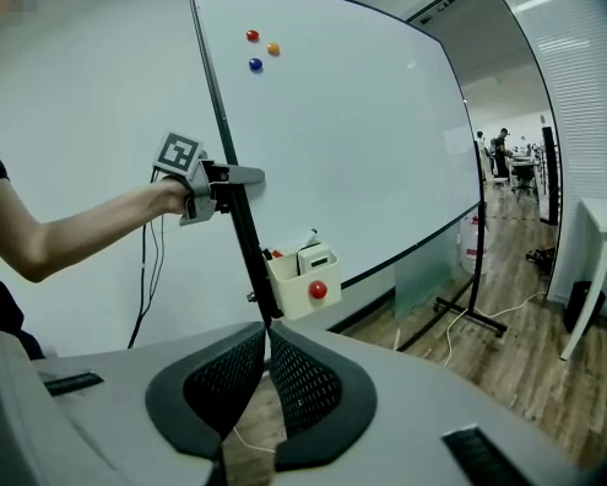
Which is farther away in this picture, pixel (390, 198) or pixel (175, 183)?
pixel (390, 198)
Which is farther away in this picture, pixel (249, 117) or pixel (377, 309)?
pixel (377, 309)
Which is farther away in this picture, pixel (320, 59) or the blue magnet seen at (255, 64)?
pixel (320, 59)
Could you work out the distance between the blue magnet seen at (255, 64) and pixel (390, 198)? I need it in metres.
0.43
